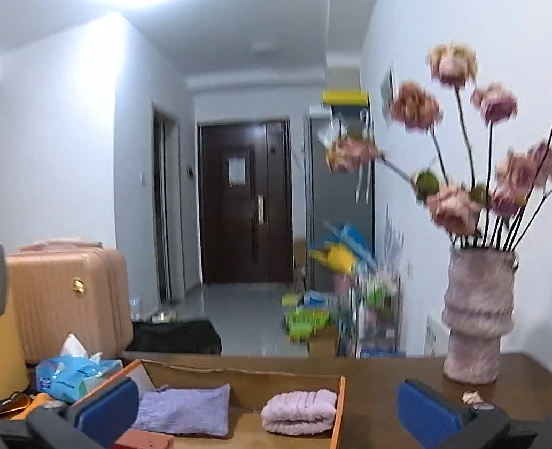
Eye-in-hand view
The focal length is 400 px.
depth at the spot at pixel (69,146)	9.4 ft
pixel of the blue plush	No blue plush in this image
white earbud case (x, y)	No white earbud case in view
